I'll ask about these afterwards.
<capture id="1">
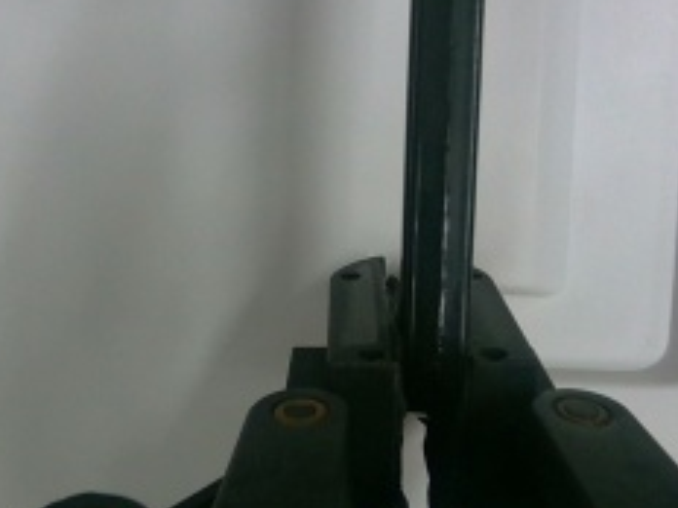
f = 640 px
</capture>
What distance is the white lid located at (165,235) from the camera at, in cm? 14.5
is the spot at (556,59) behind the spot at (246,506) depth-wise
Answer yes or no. yes
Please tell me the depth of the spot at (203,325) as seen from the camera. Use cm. 14.7
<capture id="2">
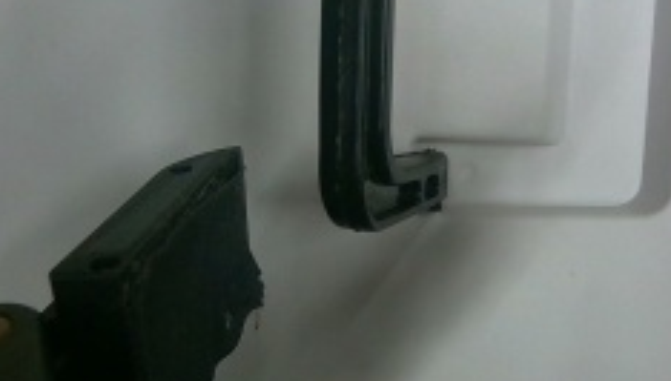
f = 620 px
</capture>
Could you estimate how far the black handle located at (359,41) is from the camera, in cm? 8.4
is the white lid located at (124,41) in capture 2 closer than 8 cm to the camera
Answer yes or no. no
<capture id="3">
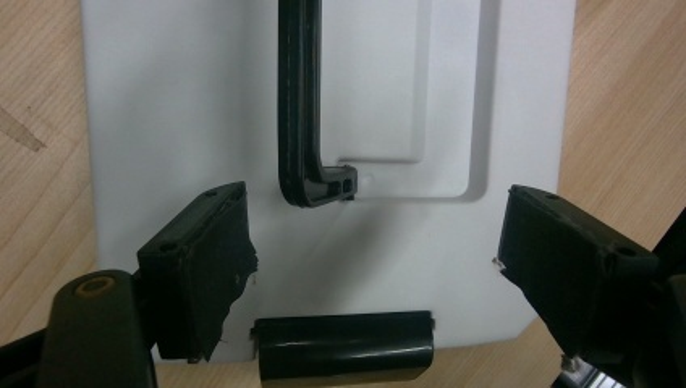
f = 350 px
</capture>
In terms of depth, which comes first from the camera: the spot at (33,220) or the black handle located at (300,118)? black handle located at (300,118)
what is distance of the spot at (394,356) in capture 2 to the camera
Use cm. 13.6
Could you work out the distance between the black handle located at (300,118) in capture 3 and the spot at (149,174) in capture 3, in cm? 7.0
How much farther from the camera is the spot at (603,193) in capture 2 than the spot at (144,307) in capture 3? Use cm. 7.1
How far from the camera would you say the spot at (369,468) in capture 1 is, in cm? 7.9
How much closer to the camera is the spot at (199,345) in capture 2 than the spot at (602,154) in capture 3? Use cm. 9.0
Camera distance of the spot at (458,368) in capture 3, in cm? 17.4
